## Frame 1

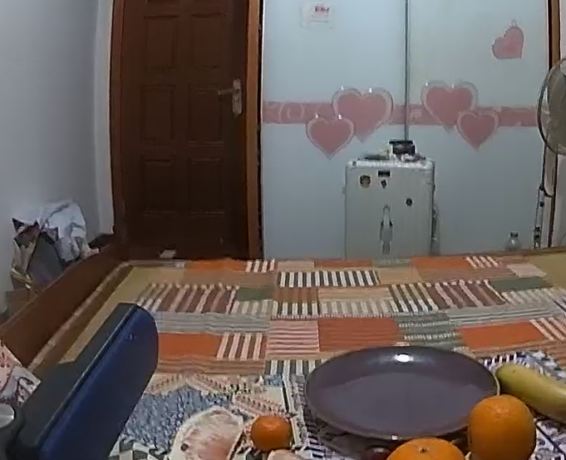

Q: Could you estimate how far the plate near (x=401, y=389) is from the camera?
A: 0.51 metres
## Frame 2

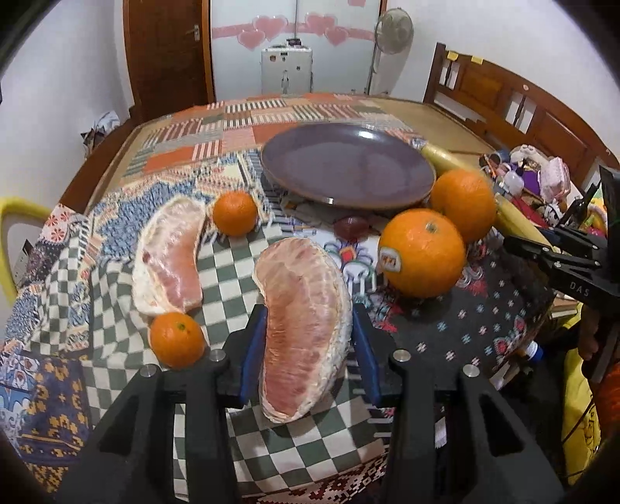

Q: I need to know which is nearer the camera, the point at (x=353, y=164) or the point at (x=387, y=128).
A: The point at (x=353, y=164)
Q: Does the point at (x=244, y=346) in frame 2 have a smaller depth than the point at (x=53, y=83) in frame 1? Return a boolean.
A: True
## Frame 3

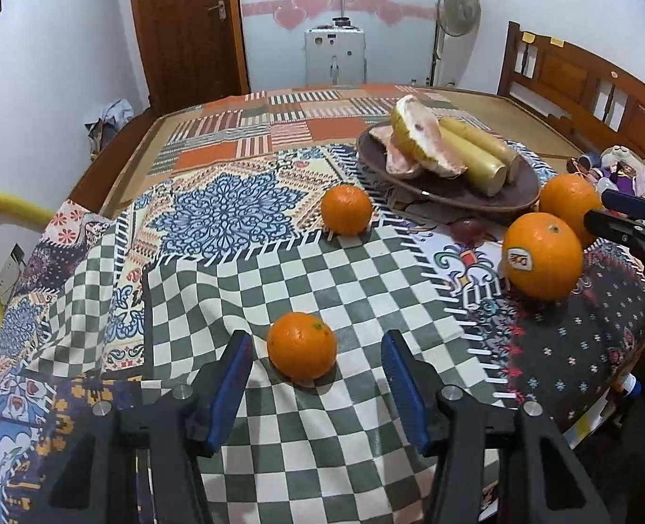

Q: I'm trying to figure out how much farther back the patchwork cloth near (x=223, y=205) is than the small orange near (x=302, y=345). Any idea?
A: 0.13 metres
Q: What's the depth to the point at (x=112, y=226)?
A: 0.24 metres
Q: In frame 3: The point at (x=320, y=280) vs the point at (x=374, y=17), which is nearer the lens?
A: The point at (x=320, y=280)
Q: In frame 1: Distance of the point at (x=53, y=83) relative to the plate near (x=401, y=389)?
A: 2.37 metres
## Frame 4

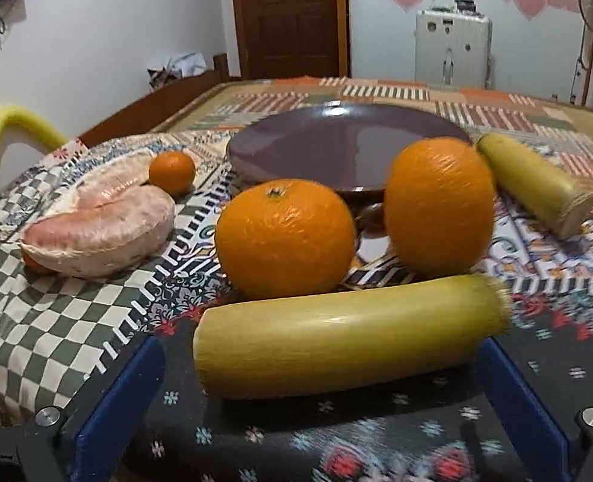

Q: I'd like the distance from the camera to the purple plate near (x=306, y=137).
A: 0.32 metres
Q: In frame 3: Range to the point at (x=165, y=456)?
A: 0.05 metres
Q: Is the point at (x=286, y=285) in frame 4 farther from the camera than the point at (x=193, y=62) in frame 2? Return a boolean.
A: False
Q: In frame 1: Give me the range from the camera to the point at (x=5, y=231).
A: 1.90 metres
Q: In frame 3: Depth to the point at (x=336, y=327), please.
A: 0.16 metres
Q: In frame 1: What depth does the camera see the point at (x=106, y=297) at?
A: 1.32 metres
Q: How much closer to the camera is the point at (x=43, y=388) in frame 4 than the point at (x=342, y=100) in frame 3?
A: 0.85 metres
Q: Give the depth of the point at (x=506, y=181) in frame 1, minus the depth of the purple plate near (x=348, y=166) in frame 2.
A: 2.11 metres
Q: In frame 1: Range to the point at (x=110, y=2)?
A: 2.79 metres
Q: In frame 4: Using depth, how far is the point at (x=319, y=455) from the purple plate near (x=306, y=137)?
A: 0.27 metres
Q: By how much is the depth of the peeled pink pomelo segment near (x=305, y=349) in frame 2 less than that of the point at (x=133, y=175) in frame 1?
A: 2.92 metres
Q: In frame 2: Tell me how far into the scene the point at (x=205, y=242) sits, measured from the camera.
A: 0.19 metres
